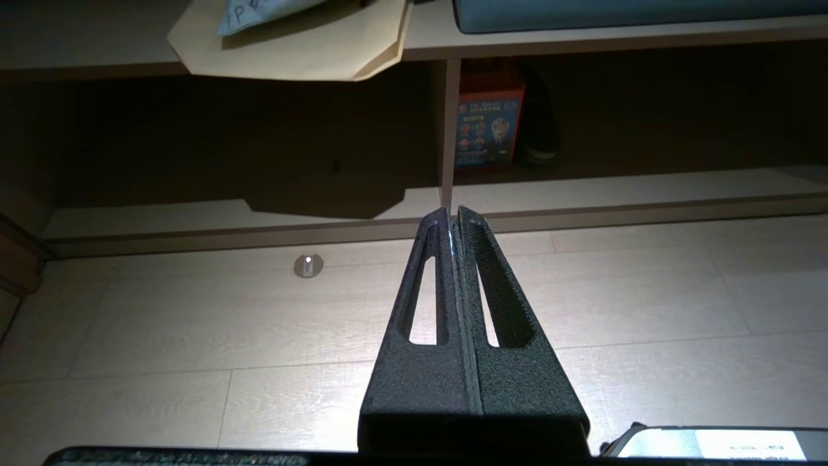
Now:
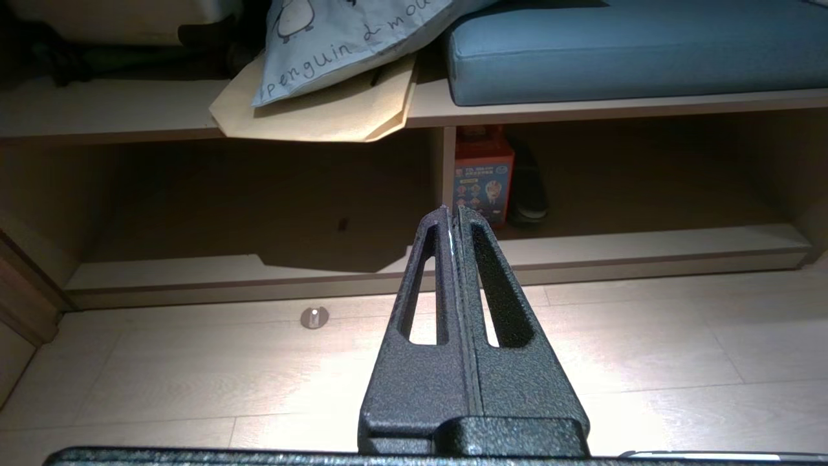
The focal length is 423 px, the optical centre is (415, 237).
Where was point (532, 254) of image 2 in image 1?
[540, 198]
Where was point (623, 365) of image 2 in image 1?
[629, 316]
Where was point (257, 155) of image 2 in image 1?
[238, 85]
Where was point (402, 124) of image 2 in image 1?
[398, 57]
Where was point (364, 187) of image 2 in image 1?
[358, 122]
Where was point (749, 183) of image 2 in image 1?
[782, 117]
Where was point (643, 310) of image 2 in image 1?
[654, 258]
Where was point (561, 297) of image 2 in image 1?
[568, 243]
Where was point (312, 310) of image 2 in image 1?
[305, 258]
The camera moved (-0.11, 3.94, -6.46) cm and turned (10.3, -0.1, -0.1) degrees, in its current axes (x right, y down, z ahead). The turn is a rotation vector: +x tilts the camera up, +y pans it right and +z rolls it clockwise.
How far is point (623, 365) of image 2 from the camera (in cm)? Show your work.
Match in image 1: (629, 316)
Lens distortion: small
Corrected for the turn = (629, 316) rotated by (-10.3, 0.1, 0.1) degrees = (641, 399)
Parallax in y = 399 − 365 = 34 px
Pixels from centre = 399 − 237 = 162 px
Depth = (focal length × move down − pixels from centre × move ahead) ÷ parallax = (423 × 3.94 − 162 × (-6.46)) ÷ 34 = (1666.62 − (-1046.52)) ÷ 34 = 2713.14 ÷ 34 = 79.8 cm
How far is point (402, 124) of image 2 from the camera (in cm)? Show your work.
Match in image 1: (398, 57)
Lens distortion: small
Corrected for the turn = (398, 57) rotated by (-10.3, 0.1, 0.1) degrees = (400, 141)
Parallax in y = 141 − 124 = 17 px
Pixels from centre = 141 − 237 = -96 px
Depth = (focal length × move down − pixels from centre × move ahead) ÷ parallax = (423 × 3.94 − (-96) × (-6.46)) ÷ 17 = (1666.62 − 620.16) ÷ 17 = 1046.46 ÷ 17 = 61.6 cm
